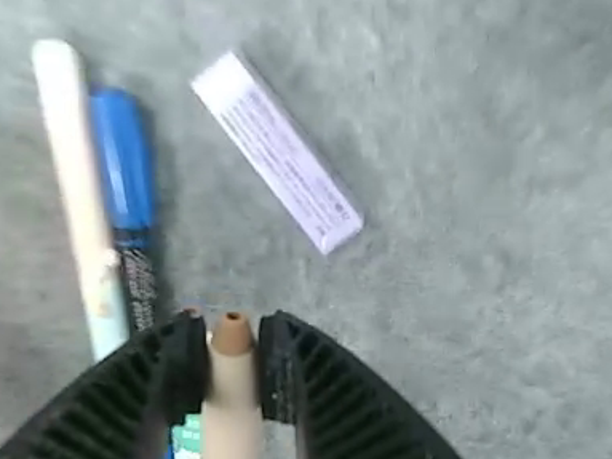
Operator: what is distance between the eraser @ (x=278, y=152) and pixel (x=149, y=111)
(a) 8.7cm
(b) 4.1cm
(c) 2.0cm
Robot: (b) 4.1cm
Operator: what is distance between pixel (x=304, y=314) and pixel (x=377, y=2)
(a) 5.2cm
(b) 9.4cm
(c) 1.6cm
(d) 2.9cm
Robot: (b) 9.4cm
Operator: what is distance between pixel (x=584, y=189) and pixel (x=480, y=423)
(a) 8.1cm
(b) 3.7cm
Robot: (a) 8.1cm
Operator: what is distance between pixel (x=387, y=352) and pixel (x=23, y=120)
(a) 3.5cm
(b) 13.0cm
(c) 6.8cm
(d) 25.1cm
Robot: (b) 13.0cm
Operator: What is the distance between the camera and pixel (x=387, y=352)?
(a) 22.7cm
(b) 38.4cm
Robot: (a) 22.7cm
Operator: What is the distance between the camera and the eraser @ (x=278, y=152)?
(a) 19.7cm
(b) 31.6cm
Robot: (a) 19.7cm
